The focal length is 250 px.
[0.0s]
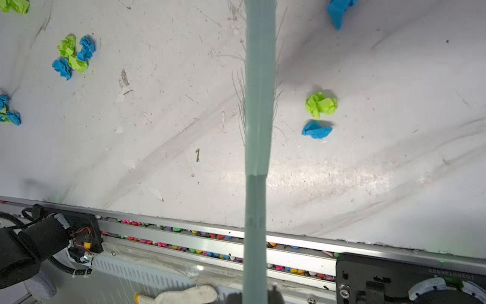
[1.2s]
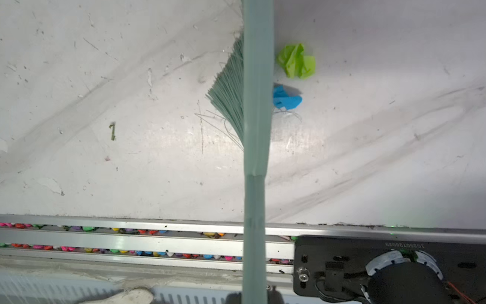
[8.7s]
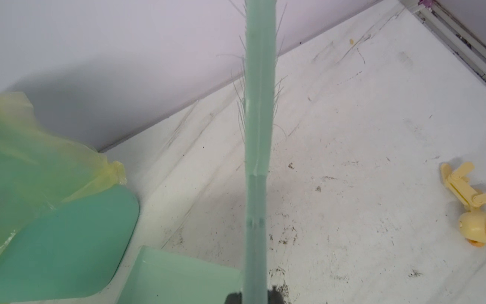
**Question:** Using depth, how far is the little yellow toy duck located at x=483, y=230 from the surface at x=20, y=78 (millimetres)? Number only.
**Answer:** 699

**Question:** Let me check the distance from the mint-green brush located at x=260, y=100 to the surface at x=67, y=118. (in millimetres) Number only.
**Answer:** 592

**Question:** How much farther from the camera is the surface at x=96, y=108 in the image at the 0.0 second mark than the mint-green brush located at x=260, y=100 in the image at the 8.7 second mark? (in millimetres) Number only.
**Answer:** 282

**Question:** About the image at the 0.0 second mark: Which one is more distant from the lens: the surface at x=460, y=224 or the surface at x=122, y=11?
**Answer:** surface at x=122, y=11

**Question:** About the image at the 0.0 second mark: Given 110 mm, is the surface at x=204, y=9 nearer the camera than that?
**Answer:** no

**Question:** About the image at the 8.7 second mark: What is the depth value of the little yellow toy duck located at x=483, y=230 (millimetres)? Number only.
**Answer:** 245

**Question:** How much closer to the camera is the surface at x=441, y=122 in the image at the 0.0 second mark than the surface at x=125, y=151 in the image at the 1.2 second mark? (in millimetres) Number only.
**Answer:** 35

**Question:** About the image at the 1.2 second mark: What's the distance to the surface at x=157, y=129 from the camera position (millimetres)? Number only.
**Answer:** 218

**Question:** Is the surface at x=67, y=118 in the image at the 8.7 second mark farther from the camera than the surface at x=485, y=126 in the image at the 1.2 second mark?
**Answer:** yes

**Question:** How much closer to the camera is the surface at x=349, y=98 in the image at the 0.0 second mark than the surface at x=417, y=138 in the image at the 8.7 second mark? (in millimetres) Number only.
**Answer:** 119

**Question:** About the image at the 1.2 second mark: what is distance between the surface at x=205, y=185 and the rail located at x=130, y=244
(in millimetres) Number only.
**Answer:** 123

